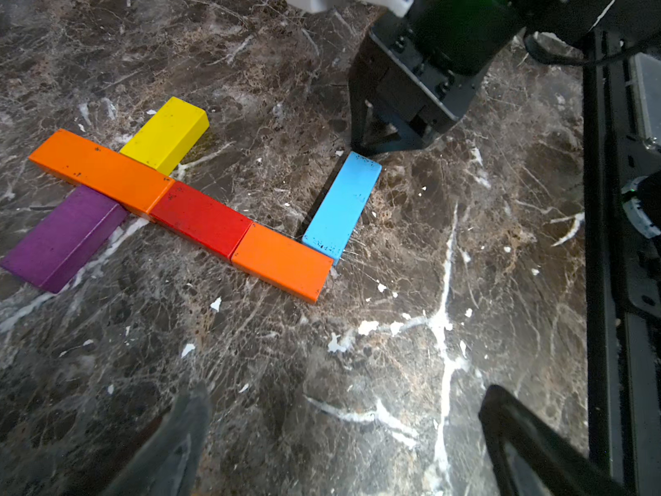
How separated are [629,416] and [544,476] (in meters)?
0.20

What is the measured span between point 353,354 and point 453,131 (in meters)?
0.22

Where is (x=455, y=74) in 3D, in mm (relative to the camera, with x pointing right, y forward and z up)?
(77, 166, 100)

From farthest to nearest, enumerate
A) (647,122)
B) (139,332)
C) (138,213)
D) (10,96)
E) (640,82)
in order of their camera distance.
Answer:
(640,82)
(647,122)
(10,96)
(138,213)
(139,332)

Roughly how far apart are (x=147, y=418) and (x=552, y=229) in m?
0.32

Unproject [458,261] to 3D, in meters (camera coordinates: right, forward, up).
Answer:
(0.101, 0.215, -0.010)

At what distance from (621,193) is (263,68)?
1.176 ft

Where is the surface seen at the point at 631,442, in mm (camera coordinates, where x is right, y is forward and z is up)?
(201, 181, -121)

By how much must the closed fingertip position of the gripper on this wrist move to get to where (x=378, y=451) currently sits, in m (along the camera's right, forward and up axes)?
(0.025, 0.066, -0.062)

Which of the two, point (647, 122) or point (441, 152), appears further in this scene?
point (647, 122)

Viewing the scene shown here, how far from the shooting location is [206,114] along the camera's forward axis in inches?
8.77

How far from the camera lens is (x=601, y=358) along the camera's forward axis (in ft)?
0.67

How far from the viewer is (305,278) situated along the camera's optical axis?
0.593 ft

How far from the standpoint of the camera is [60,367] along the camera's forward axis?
160mm

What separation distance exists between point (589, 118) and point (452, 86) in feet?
0.88

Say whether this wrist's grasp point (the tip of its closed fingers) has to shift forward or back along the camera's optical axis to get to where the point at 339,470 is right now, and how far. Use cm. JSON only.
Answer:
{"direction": "forward", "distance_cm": 6.1}

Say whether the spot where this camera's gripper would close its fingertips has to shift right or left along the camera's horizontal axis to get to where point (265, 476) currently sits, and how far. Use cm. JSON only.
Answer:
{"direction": "left", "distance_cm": 3.8}

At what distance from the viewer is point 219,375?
0.17 meters

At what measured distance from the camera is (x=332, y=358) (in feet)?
0.59

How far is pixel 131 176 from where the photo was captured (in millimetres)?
192

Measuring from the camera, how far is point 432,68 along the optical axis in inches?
6.58

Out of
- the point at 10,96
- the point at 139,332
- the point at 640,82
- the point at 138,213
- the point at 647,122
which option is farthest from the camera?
the point at 640,82

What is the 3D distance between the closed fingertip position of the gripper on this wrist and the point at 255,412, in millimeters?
90

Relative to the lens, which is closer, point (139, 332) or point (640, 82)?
point (139, 332)

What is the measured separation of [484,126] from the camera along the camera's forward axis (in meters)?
0.28

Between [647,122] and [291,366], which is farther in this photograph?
[647,122]

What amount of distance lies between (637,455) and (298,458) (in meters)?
0.22
